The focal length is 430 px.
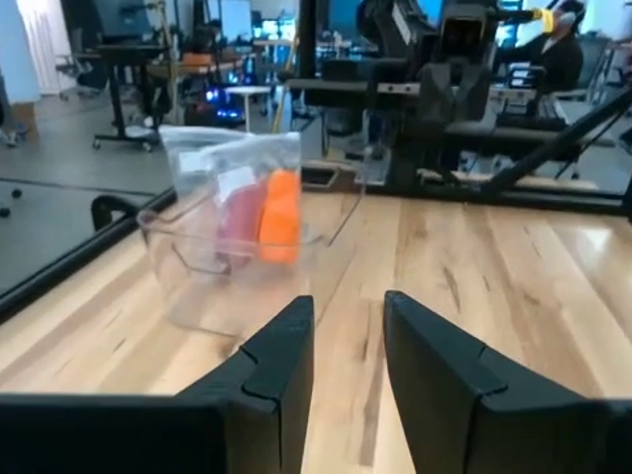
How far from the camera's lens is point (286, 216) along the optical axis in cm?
49.5

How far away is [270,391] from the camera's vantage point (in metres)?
0.059

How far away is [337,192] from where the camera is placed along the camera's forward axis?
2.508 feet

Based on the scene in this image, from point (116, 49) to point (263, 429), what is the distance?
463.9 centimetres

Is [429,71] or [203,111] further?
[203,111]

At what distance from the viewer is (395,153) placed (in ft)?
2.353

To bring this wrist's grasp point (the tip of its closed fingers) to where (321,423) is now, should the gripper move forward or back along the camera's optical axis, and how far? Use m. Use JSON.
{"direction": "forward", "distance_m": 0.209}

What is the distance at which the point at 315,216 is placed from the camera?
0.666 m

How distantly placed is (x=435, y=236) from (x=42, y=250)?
265.3 centimetres

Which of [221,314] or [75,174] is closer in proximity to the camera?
[221,314]

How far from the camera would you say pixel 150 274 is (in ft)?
1.683

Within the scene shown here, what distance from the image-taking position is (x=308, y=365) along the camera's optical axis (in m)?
0.086

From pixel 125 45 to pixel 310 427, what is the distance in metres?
4.481

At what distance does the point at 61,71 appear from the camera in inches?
185.18

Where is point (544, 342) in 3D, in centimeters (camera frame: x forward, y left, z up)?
(40.2, -21.6, -10.0)

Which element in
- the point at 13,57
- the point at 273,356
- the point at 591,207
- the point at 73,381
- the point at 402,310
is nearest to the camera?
the point at 273,356

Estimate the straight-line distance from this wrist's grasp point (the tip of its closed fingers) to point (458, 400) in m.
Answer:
0.048

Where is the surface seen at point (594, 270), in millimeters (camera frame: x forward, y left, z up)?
(523, -342, -41)

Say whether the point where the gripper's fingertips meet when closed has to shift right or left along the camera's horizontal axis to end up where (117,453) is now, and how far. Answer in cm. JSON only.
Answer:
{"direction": "left", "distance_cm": 2.6}

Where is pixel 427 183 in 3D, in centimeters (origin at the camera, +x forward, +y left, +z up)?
(75.0, -19.5, 9.3)

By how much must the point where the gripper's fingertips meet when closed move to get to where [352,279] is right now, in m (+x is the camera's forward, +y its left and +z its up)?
(0.391, -0.033, -0.030)

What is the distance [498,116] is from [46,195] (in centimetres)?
347.6

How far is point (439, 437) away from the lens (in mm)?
71

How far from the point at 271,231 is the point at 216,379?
1.422ft

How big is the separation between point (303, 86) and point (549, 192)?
71.5cm

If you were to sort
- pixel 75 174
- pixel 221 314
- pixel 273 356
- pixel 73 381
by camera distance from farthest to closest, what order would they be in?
pixel 75 174 > pixel 221 314 > pixel 73 381 > pixel 273 356

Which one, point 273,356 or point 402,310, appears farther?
point 402,310
